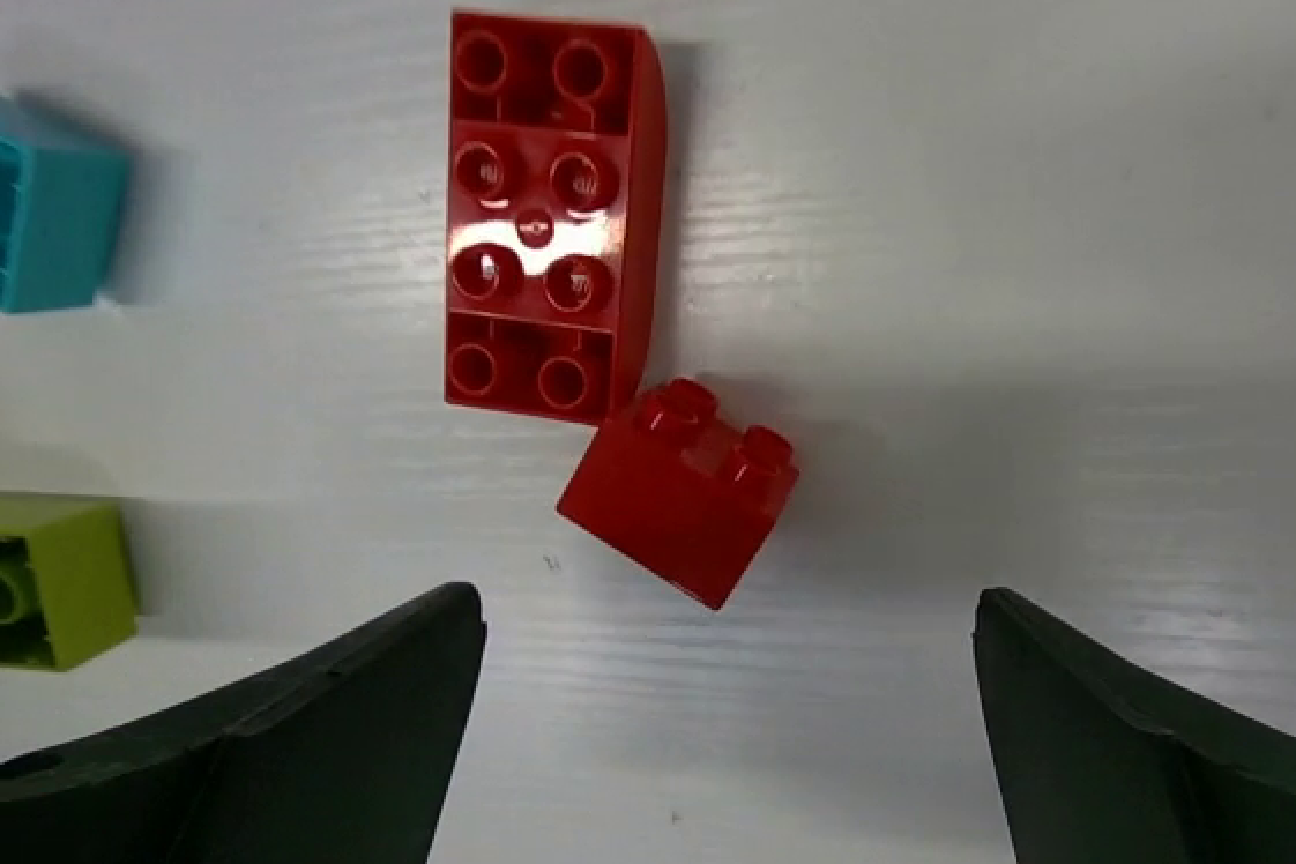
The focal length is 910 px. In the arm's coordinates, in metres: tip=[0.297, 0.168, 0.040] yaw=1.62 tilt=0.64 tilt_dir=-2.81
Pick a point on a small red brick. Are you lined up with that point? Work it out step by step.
Small red brick: pixel (675, 495)
Spot straight below the gripper: (724, 606)
Offset right in the image: about -0.007 m
Offset up in the image: about 0.019 m
Image right, in the arm's axes = (cos(yaw), sin(yaw)) = (cos(1.62), sin(1.62)) = (-0.049, 0.999)
Image up, in the arm's axes = (-sin(yaw), cos(yaw)) = (-0.999, -0.049)
Move = offset right * image right + offset up * image up = -0.007 * (-0.049, 0.999) + 0.019 * (-0.999, -0.049) = (-0.019, -0.008) m
New position = tip + move = (0.297, 0.168) + (-0.019, -0.008) = (0.278, 0.160) m
Length of the move = sqrt((-0.019)^2 + (-0.008)^2) = 0.021 m
Lined up (within 0.02 m)? 0.021 >= 0.02, so no
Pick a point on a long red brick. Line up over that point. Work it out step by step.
Long red brick: pixel (537, 218)
Spot straight below the gripper: (724, 606)
Offset right in the image: about -0.031 m
Offset up in the image: about 0.062 m
Image right, in the arm's axes = (cos(yaw), sin(yaw)) = (cos(1.62), sin(1.62)) = (-0.049, 0.999)
Image up, in the arm's axes = (-sin(yaw), cos(yaw)) = (-0.999, -0.049)
Move = offset right * image right + offset up * image up = -0.031 * (-0.049, 0.999) + 0.062 * (-0.999, -0.049) = (-0.060, -0.034) m
New position = tip + move = (0.297, 0.168) + (-0.060, -0.034) = (0.237, 0.134) m
Length of the move = sqrt((-0.060)^2 + (-0.034)^2) = 0.069 m
Lined up before the move (within 0.02 m)? 0.069 >= 0.02, so no
